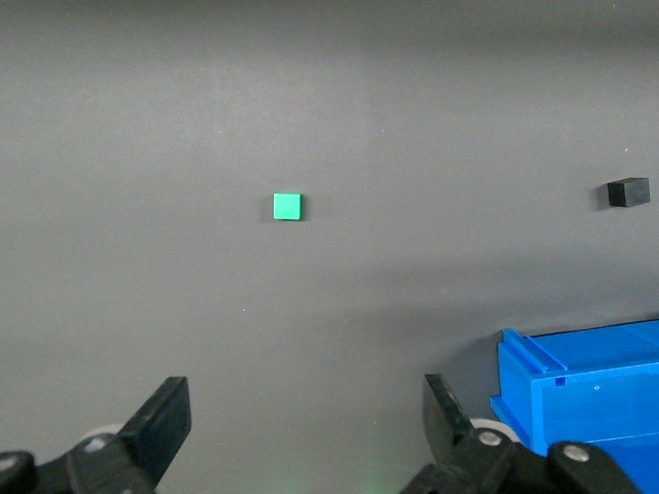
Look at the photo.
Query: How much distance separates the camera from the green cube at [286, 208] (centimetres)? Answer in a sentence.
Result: From the viewpoint of this photo, the green cube at [286, 208] is 56.2 centimetres away.
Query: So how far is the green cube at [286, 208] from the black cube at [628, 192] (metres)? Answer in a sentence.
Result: A string stretched from the green cube at [286, 208] to the black cube at [628, 192] would measure 0.479 metres.
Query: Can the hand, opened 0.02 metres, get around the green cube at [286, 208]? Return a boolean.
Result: False
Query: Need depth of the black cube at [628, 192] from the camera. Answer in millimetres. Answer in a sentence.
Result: From where the picture was taken, the black cube at [628, 192] is about 553 millimetres away.
